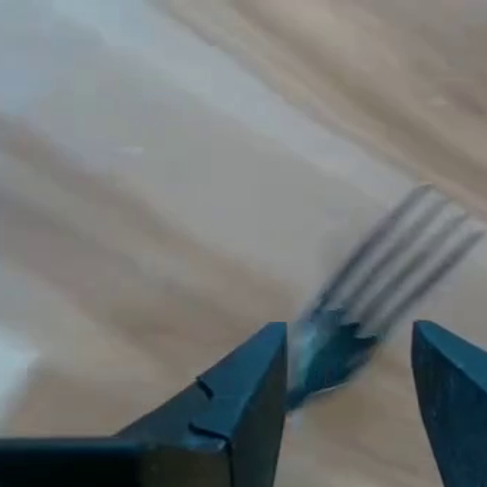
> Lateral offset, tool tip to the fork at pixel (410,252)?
right by 0.8 inches
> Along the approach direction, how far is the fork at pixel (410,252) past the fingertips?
1.6 inches
